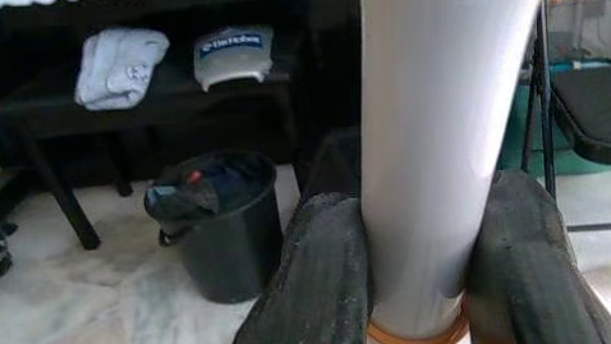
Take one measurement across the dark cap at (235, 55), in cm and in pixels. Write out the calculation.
Real size ≈ 16.7 cm
Edges: (193, 63), (271, 50)
Size in pixels = sqrt((271 - 193)^2 + (63 - 50)^2) = 79 px
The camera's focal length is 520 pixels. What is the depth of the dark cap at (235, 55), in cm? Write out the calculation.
Distance = focal length * real size / size in pixels = 520 * 16.7 / 79 = 109.9 cm
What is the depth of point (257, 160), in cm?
112.3
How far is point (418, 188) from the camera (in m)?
0.074
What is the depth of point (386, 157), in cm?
7.4
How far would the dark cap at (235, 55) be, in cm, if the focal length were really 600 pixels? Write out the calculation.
Distance = focal length * real size / size in pixels = 600 * 16.7 / 79 = 126.8 cm
